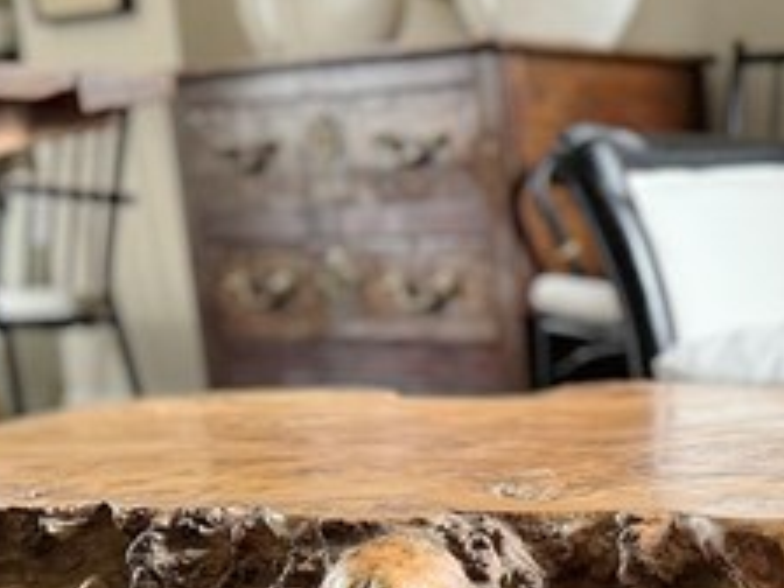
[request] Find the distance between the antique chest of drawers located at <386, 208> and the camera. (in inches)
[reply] 162.5
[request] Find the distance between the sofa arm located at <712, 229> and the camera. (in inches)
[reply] 146.9
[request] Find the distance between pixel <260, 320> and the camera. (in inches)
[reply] 171.9
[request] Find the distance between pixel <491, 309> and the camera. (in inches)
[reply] 157.9
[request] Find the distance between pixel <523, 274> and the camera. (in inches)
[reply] 156.8
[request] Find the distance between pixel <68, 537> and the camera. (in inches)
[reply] 92.7
